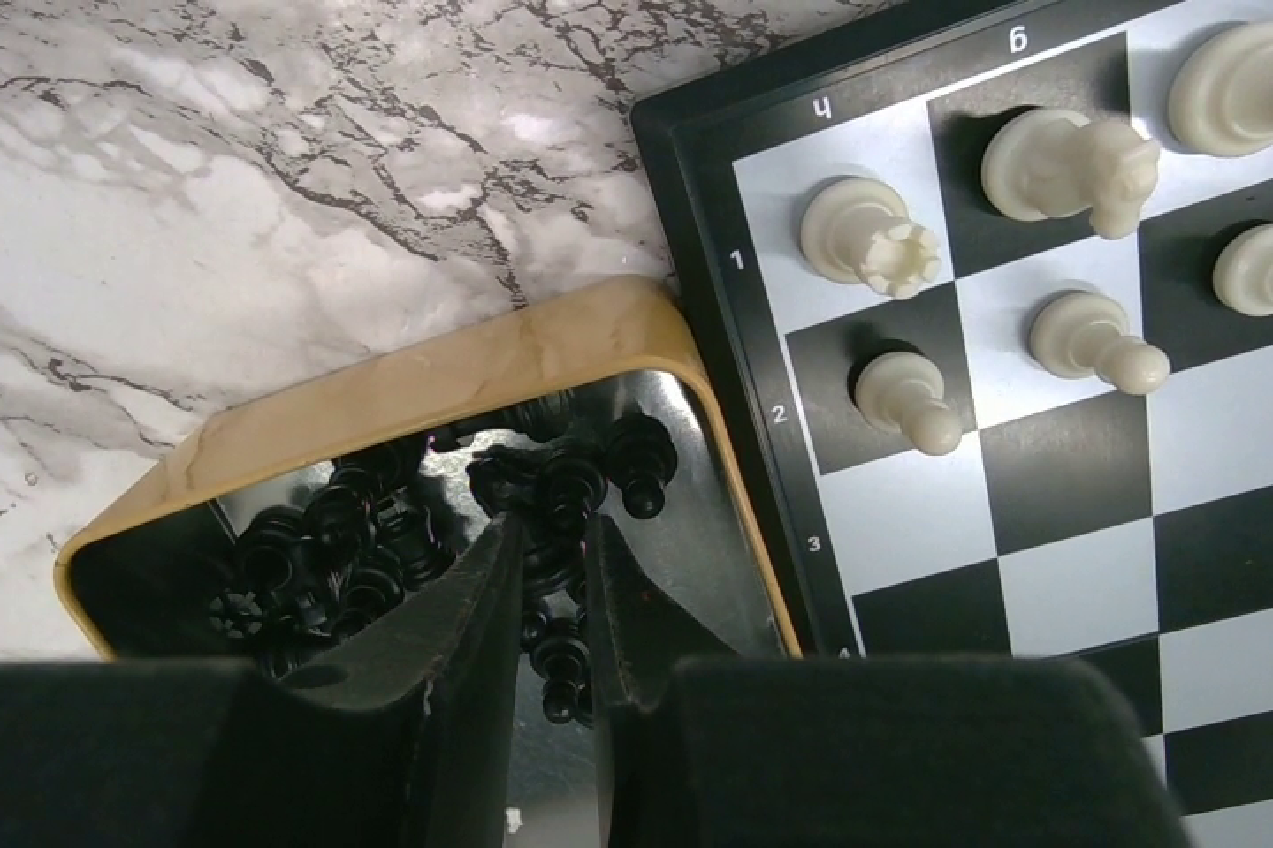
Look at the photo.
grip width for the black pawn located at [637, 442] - 14 millimeters.
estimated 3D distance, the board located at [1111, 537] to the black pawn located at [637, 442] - 102 millimeters.
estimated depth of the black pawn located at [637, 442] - 160 millimeters.
